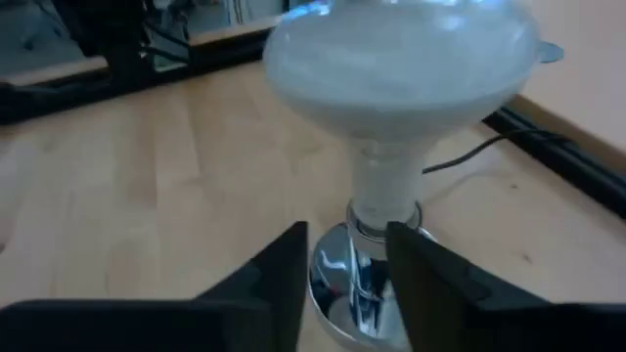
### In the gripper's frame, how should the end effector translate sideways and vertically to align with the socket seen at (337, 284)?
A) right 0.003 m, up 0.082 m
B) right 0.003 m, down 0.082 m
B

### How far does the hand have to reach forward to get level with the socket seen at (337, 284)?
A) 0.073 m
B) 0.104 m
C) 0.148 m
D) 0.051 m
A

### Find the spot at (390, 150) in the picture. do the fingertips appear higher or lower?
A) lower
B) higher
A

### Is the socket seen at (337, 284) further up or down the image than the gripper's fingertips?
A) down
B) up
A

